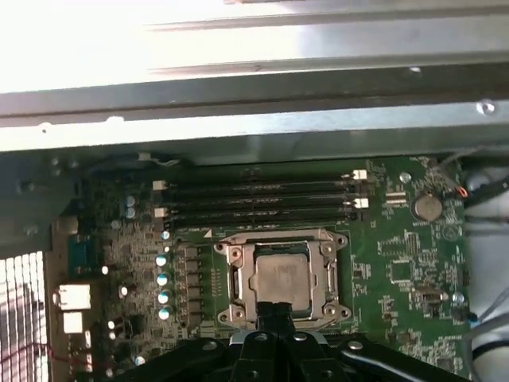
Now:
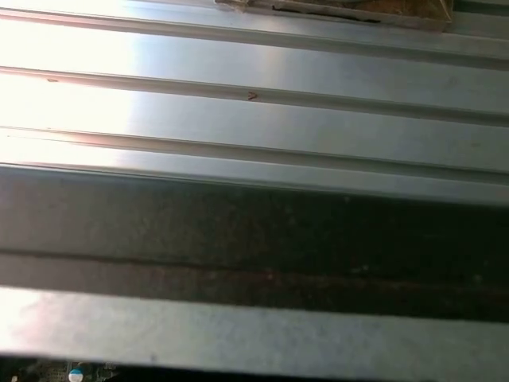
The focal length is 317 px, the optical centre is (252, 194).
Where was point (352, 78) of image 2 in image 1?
[334, 42]
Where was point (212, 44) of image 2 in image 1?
[222, 32]
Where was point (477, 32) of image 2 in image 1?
out of view
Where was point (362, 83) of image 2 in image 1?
[342, 45]
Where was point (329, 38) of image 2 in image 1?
[312, 13]
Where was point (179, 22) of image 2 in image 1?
[194, 19]
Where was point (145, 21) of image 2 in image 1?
[169, 22]
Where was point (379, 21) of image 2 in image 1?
out of view
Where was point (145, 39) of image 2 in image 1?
[170, 36]
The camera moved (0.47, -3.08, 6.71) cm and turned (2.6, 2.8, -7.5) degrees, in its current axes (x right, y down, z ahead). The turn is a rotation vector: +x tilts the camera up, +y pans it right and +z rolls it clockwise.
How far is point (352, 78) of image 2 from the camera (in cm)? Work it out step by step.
Match in image 1: (334, 42)
Lens distortion: small
With the camera's turn undone = (334, 42) rotated by (-2.6, -2.8, 7.5) degrees = (334, 72)
Parallax in x = 334 − 352 = -18 px
Pixels from centre = 334 − 252 = 82 px
Depth = (focal length × move right − pixels from centre × move ahead) / parallax = (317 × 0.47 − 82 × 6.71) / (-18) = (148.99 − 550.22) / (-18) = -401.23 / (-18) = 22.3 cm
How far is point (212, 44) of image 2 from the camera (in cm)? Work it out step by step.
Match in image 1: (222, 32)
Lens distortion: small
With the camera's turn undone = (222, 32) rotated by (-2.6, -2.8, 7.5) degrees = (227, 46)
Parallax in x = 227 − 212 = 15 px
Pixels from centre = 227 − 252 = -25 px
Depth = (focal length × move right − pixels from centre × move ahead) / parallax = (317 × 0.47 − (-25) × 6.71) / 15 = (148.99 − (-167.75)) / 15 = 316.74 / 15 = 21.1 cm
